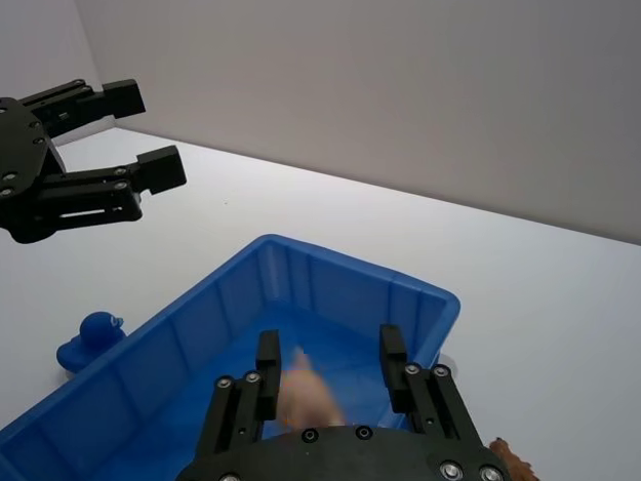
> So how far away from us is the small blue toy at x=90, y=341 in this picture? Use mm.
Roughly 324mm
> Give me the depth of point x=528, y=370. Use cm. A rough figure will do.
Roughly 32cm
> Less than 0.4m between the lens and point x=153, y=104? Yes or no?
No
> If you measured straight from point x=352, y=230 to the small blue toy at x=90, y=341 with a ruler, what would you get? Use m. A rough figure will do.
Roughly 0.30m
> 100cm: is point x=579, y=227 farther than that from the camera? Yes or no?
No
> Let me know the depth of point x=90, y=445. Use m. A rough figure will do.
Roughly 0.25m
